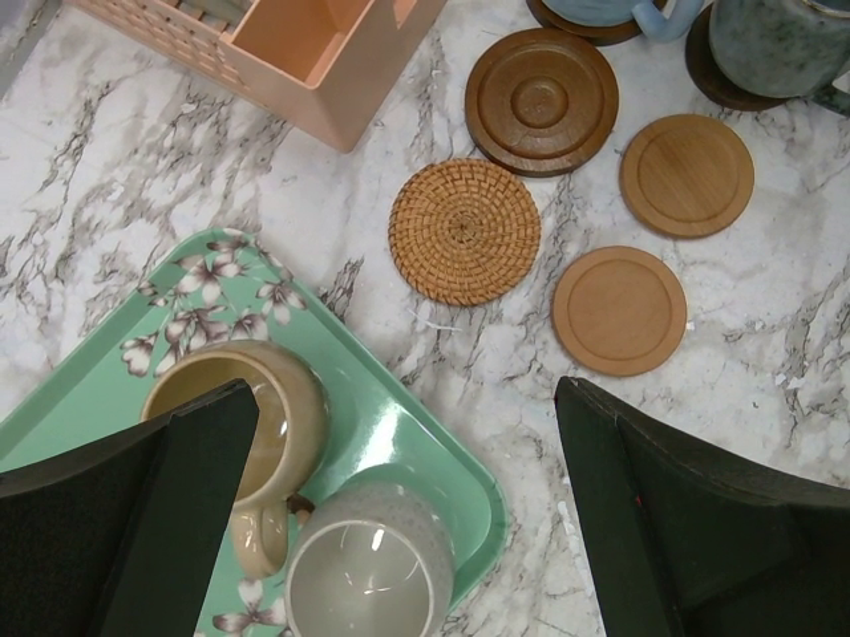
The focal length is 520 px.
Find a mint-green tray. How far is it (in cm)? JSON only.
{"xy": [219, 288], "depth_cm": 37.8}
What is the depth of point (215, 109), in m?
0.40
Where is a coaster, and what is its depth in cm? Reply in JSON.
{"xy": [465, 222], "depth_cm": 36.8}
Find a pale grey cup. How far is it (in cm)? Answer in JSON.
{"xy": [369, 573], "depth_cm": 34.0}
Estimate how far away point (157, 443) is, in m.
0.10
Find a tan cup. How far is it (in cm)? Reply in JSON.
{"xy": [290, 437], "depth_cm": 27.2}
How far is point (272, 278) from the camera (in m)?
0.38
